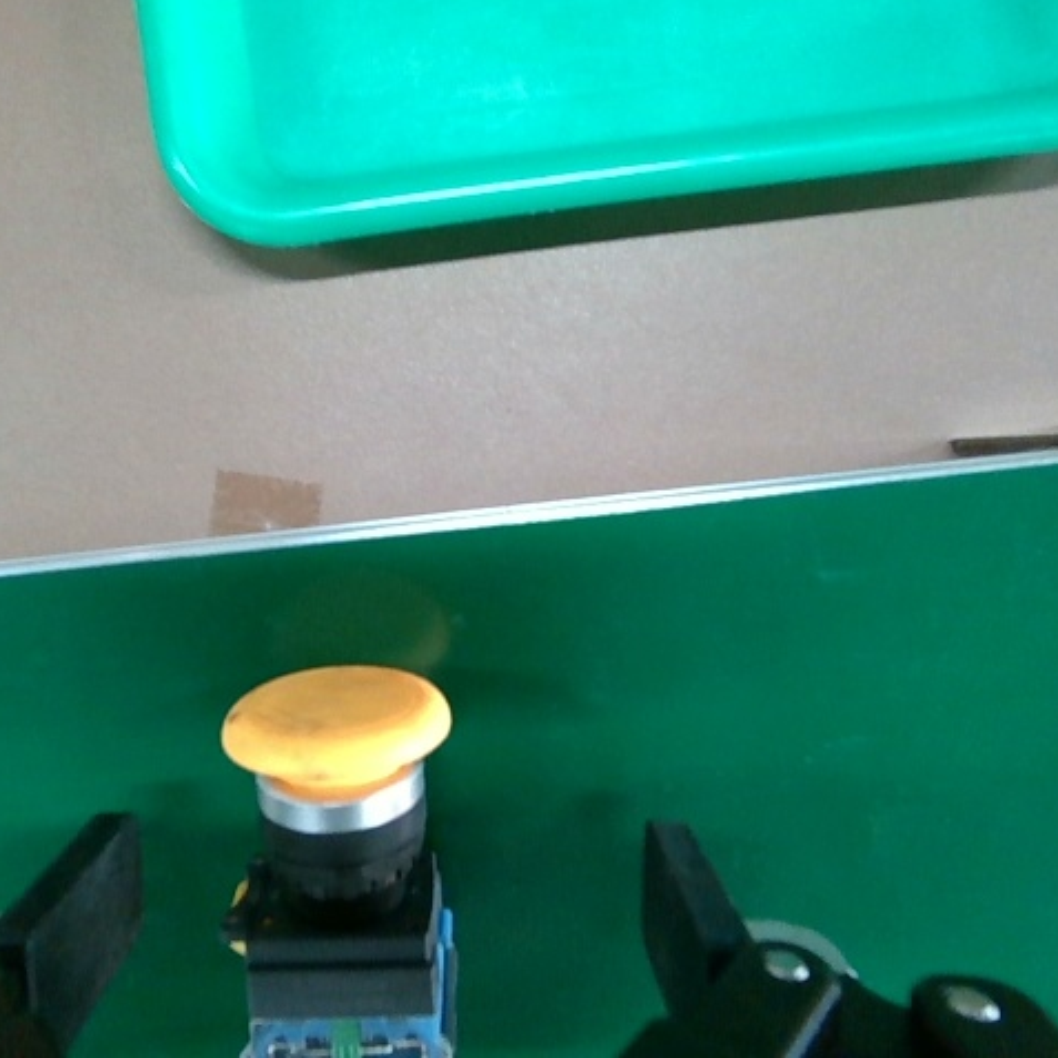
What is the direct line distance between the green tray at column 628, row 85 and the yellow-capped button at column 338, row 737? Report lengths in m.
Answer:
0.183 m
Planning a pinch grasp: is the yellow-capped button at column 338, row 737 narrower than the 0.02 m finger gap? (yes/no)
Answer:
no
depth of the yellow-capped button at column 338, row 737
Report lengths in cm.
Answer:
13.7 cm
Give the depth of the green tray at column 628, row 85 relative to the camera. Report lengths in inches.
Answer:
8.8 in
